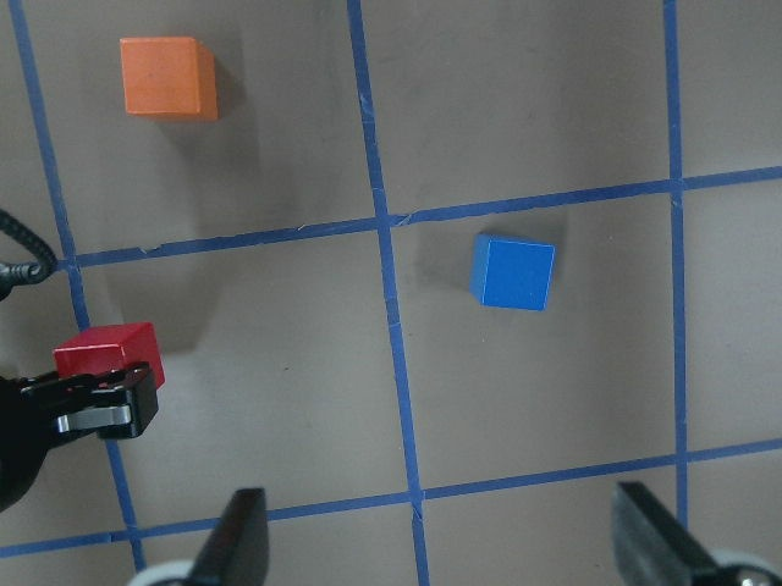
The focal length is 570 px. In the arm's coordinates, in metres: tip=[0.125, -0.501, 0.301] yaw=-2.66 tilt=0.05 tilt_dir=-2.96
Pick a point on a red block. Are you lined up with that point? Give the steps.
Red block: at (104, 348)
Spot straight below the gripper: (392, 317)
Offset right in the picture ≈ -0.192 m
Offset up in the picture ≈ 0.000 m
Picture right, in the arm's axes = (cos(yaw), sin(yaw)) = (cos(-2.66), sin(-2.66)) = (-0.886, -0.463)
Picture up, in the arm's axes = (-sin(yaw), cos(yaw)) = (0.463, -0.886)
Move = offset right × picture right + offset up × picture up = -0.192 × (-0.886, -0.463) + 0.000 × (0.463, -0.886) = (0.170, 0.089) m
New position = tip + move = (0.125, -0.501) + (0.170, 0.089) = (0.295, -0.412) m
Distance to move = √(0.170² + 0.089²) = 0.192 m
Lined up (within 0.02 m)? 0.192 ≥ 0.02, so no
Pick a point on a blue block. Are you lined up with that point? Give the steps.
Blue block: at (511, 267)
Spot straight below the gripper: (392, 317)
Offset right in the picture ≈ 0.085 m
Offset up in the picture ≈ 0.042 m
Picture right, in the arm's axes = (cos(yaw), sin(yaw)) = (cos(-2.66), sin(-2.66)) = (-0.886, -0.463)
Picture up, in the arm's axes = (-sin(yaw), cos(yaw)) = (0.463, -0.886)
Move = offset right × picture right + offset up × picture up = 0.085 × (-0.886, -0.463) + 0.042 × (0.463, -0.886) = (-0.056, -0.077) m
New position = tip + move = (0.125, -0.501) + (-0.056, -0.077) = (0.069, -0.578) m
Distance to move = √((-0.056)² + (-0.077)²) = 0.095 m
Lined up (within 0.02 m)? 0.095 ≥ 0.02, so no
